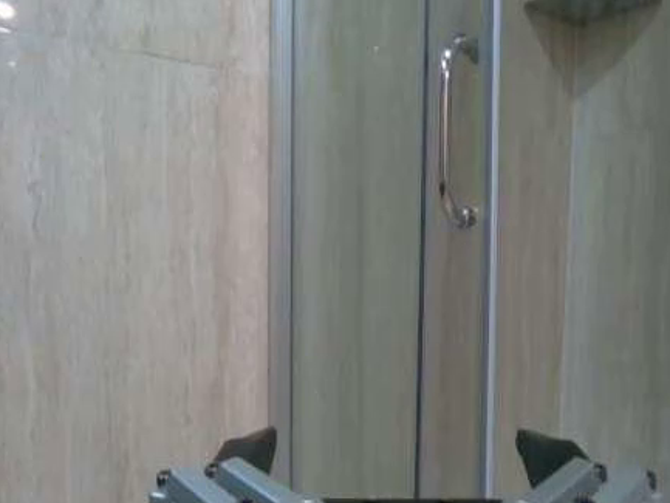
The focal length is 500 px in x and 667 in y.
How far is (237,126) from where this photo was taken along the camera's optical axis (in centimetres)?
80.5

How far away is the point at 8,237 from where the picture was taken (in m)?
0.674

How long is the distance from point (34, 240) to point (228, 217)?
0.256m

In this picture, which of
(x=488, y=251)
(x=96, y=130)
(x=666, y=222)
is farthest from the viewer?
(x=666, y=222)

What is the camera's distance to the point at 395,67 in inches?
23.64

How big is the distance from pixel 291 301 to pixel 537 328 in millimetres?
695

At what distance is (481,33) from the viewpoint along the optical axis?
49.5 cm

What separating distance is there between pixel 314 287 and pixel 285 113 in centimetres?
21.4

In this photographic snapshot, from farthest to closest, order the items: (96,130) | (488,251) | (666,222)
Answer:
(666,222) > (96,130) > (488,251)

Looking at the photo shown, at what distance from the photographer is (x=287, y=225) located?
809 millimetres

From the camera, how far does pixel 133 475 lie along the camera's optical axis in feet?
2.470

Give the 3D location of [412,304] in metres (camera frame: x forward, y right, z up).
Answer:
(0.555, 0.087, -0.044)

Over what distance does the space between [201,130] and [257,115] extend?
0.298 ft

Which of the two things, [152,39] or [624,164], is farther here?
[624,164]

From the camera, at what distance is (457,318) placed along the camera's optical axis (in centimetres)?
51.3

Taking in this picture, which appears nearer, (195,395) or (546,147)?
(195,395)

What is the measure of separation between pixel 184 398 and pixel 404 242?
0.414 m

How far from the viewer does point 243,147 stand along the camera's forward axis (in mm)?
812

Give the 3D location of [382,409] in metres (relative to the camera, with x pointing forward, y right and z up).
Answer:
(0.606, 0.060, -0.144)

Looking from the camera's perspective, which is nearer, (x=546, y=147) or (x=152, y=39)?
(x=152, y=39)

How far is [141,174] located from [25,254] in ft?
0.538

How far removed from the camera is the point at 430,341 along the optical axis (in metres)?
0.529

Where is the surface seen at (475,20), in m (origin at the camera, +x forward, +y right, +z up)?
(0.498, 0.141, 0.172)
